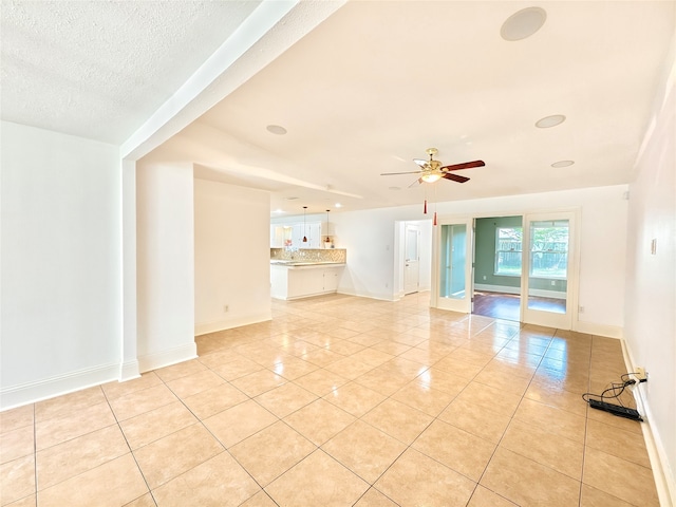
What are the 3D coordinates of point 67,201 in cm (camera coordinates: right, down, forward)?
(-268, -52, 273)

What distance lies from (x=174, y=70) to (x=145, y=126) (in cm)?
103

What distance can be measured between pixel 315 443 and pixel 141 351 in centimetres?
248

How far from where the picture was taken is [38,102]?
213cm

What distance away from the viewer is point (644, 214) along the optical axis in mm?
2904

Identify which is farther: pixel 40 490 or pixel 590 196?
pixel 590 196

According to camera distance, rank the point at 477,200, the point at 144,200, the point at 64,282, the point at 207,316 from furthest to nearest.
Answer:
1. the point at 477,200
2. the point at 207,316
3. the point at 144,200
4. the point at 64,282

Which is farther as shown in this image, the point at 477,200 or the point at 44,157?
the point at 477,200

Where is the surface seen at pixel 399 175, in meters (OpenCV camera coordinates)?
(1.00, -1.25, 4.45)

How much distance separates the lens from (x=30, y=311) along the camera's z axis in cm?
257

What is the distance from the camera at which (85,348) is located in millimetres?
2869

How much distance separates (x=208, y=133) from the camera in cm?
317

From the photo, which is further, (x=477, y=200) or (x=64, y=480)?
(x=477, y=200)

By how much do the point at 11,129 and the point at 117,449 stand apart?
114 inches

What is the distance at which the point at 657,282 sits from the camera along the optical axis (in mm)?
2168

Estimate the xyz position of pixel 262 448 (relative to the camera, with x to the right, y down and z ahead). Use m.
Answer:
(-0.55, 1.42, 2.01)

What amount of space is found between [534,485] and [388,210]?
6.24 metres

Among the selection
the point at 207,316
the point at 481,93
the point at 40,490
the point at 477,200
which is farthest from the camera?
the point at 477,200

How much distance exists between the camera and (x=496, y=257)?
29.2 feet

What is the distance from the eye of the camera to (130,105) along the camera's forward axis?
2.17m

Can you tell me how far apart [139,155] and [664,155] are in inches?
182

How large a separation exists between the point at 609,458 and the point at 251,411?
2714 millimetres

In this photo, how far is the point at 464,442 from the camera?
82.0 inches
